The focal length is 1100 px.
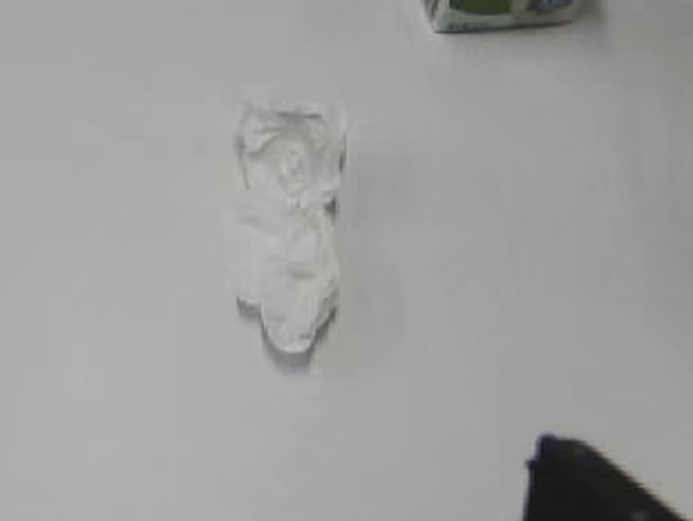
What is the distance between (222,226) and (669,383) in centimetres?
16.9

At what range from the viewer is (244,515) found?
0.364 metres

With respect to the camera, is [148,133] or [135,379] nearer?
[135,379]

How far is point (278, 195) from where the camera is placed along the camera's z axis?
0.404 meters

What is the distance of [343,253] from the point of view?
0.415 metres

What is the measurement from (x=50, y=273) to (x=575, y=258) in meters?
0.197

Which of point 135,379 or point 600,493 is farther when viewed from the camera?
point 135,379

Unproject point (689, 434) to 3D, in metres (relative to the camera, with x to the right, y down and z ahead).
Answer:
(0.117, 0.060, 0.402)

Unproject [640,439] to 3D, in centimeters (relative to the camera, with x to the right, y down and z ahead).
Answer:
(10.0, 6.1, 39.8)

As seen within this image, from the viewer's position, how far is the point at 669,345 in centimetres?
41.7

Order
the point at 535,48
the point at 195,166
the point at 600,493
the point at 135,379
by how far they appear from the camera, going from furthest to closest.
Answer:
1. the point at 535,48
2. the point at 195,166
3. the point at 135,379
4. the point at 600,493

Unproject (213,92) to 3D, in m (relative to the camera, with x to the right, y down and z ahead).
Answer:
(-0.054, -0.068, 0.441)

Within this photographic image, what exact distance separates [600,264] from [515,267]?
0.106 ft

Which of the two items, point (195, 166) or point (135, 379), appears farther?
point (195, 166)

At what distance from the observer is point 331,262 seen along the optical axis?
0.391 m

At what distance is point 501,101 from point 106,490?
22.4 centimetres

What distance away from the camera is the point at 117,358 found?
38.2 cm

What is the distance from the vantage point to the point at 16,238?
1.302ft

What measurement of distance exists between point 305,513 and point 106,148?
15.9 centimetres

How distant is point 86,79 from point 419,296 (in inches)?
6.26

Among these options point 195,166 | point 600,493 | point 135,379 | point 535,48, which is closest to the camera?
point 600,493

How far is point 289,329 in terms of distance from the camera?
0.383 m

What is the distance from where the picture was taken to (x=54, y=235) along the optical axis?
1.311 ft
